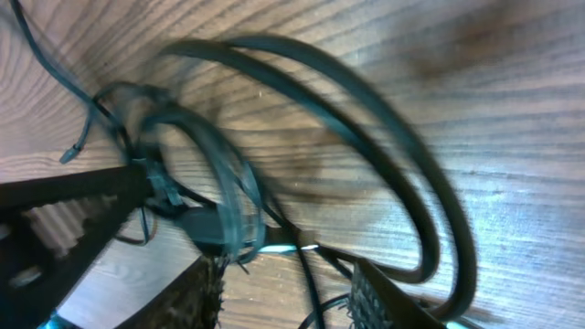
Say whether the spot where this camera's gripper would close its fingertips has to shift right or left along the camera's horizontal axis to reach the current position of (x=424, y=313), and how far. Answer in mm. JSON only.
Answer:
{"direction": "right", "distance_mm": 28}

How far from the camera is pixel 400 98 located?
0.128m

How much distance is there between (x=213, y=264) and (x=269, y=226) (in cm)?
11.0

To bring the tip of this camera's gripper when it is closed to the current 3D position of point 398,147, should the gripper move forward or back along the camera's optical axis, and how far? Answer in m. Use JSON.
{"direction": "forward", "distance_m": 0.043}

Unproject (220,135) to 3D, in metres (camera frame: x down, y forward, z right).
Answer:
(-0.017, 0.188, -0.044)

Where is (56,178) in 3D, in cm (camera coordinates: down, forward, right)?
(0.7, 13.5, -10.7)

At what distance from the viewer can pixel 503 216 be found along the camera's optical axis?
5.12 inches

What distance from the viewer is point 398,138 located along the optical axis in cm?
13.6

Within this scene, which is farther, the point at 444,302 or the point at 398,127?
the point at 444,302

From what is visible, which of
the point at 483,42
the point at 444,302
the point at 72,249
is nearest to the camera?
the point at 483,42

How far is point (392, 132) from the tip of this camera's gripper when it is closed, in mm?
80

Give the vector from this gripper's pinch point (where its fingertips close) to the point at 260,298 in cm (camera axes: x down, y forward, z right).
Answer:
(8.2, 16.1, -2.5)

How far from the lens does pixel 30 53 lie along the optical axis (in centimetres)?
24.8

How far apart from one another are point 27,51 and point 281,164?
248mm

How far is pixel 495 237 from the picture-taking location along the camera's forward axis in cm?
13.6

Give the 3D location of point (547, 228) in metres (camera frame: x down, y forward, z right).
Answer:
(0.027, 0.124, 0.109)

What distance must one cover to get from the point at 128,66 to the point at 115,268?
307 mm

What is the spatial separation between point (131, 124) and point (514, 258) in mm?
254

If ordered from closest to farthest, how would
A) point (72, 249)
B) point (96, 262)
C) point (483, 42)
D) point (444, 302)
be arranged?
1. point (483, 42)
2. point (72, 249)
3. point (444, 302)
4. point (96, 262)

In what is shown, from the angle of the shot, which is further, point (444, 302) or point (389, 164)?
point (444, 302)

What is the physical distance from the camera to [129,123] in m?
0.227

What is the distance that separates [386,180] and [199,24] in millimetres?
128

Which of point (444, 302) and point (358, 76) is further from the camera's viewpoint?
point (444, 302)

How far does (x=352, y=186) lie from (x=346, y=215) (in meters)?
0.020

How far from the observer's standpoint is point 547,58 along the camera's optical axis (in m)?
0.100

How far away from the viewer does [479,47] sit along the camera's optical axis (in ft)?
0.351

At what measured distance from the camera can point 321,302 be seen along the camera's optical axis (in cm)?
21.9
